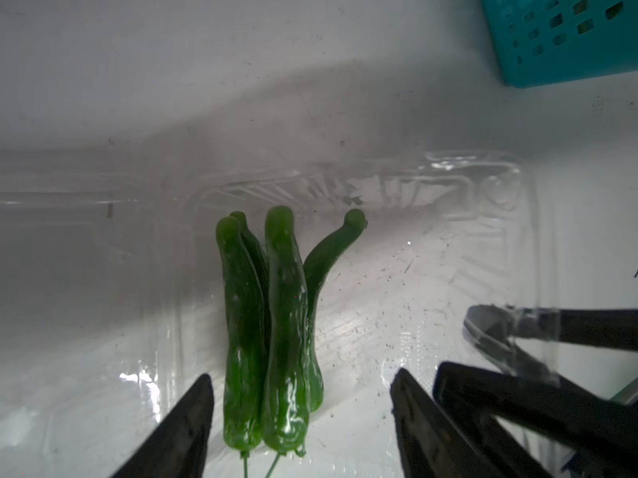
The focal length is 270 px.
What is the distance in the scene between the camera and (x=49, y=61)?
0.370ft

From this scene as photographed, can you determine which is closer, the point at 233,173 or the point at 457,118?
the point at 233,173

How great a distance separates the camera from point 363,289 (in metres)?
0.187

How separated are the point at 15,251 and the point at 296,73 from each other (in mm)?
166

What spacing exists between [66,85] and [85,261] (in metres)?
0.079

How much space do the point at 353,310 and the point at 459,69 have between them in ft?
0.609

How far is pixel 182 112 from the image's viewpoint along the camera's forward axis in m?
0.136

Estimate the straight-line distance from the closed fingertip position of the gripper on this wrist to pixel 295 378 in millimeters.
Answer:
23

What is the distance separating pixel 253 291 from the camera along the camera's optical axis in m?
0.122

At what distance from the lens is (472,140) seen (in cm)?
21.8

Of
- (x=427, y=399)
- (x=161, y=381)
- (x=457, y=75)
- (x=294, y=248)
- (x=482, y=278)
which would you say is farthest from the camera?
(x=482, y=278)

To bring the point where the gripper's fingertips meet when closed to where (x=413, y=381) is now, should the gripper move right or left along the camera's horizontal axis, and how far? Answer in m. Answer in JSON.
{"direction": "right", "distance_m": 0.038}

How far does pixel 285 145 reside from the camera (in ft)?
0.521

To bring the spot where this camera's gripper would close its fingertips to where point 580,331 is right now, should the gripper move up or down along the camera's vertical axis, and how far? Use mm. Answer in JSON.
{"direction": "up", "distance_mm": 21}

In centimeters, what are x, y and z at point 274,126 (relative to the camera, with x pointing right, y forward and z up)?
(-2.7, 15.6, 6.2)

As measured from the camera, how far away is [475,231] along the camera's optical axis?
0.739ft

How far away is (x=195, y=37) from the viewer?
0.136 m

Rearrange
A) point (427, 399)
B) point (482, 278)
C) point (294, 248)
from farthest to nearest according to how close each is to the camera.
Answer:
1. point (482, 278)
2. point (294, 248)
3. point (427, 399)

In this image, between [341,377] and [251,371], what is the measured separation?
0.084m

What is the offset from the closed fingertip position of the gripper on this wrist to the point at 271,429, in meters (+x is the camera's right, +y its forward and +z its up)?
(-0.013, 0.021, -0.029)

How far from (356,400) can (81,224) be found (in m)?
0.192

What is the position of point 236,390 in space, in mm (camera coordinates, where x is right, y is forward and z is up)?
(-39, 122, -65)

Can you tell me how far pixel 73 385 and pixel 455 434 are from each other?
6.55 inches

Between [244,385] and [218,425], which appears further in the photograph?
[218,425]

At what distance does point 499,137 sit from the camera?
0.752 feet

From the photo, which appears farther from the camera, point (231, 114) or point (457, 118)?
point (457, 118)

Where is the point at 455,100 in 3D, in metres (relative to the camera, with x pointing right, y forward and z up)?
(0.101, 0.209, 0.098)
